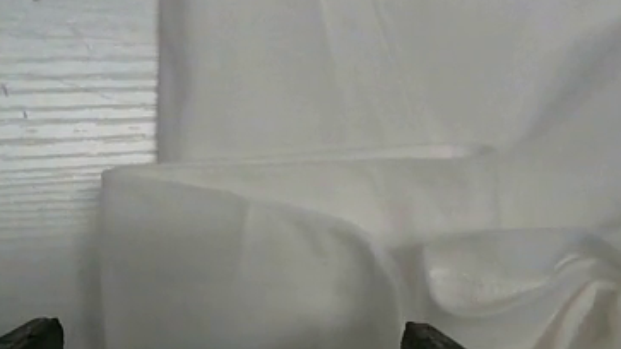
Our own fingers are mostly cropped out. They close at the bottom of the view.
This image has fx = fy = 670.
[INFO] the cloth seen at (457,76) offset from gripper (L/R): 2.7 inches right
